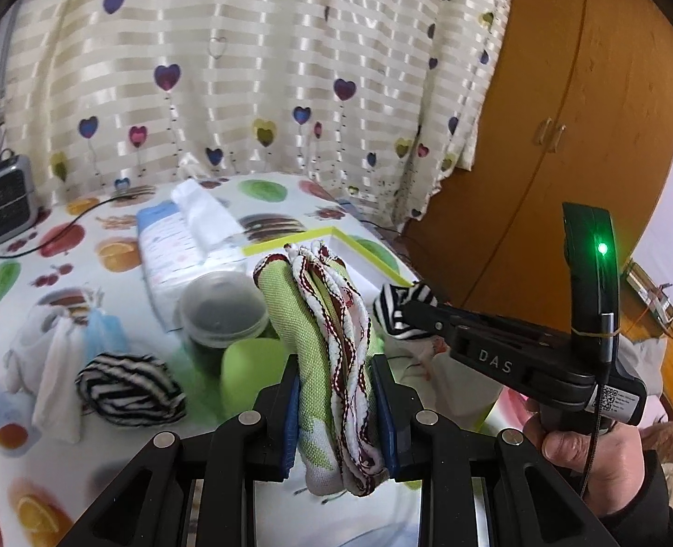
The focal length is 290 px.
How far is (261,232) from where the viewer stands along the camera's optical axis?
39.1cm

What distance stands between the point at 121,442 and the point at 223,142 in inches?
24.82

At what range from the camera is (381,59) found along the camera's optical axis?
2.066ft

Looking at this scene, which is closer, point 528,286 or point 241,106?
point 241,106

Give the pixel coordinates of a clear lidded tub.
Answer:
(222, 308)

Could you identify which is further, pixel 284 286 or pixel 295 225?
pixel 295 225

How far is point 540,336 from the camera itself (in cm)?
15.2

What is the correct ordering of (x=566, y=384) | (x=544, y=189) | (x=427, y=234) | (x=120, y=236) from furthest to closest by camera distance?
(x=427, y=234) > (x=544, y=189) > (x=120, y=236) > (x=566, y=384)

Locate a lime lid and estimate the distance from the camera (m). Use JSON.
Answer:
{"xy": [252, 373], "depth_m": 0.157}

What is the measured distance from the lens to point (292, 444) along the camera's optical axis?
7.5 cm

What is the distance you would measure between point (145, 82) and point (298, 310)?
635 mm

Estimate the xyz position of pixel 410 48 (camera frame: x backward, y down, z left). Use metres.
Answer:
(-0.624, -0.664, -0.217)

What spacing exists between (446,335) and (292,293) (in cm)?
10.5

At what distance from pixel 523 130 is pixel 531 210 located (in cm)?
26.6

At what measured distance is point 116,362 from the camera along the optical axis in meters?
0.138

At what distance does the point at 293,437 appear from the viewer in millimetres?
77

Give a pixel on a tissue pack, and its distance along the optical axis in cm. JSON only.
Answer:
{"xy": [178, 243], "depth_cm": 21.8}

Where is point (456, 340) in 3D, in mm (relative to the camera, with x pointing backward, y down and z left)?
(-137, 34, -62)

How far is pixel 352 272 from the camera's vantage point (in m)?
0.360

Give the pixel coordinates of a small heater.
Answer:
(6, 201)

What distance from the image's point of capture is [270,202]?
0.464 metres
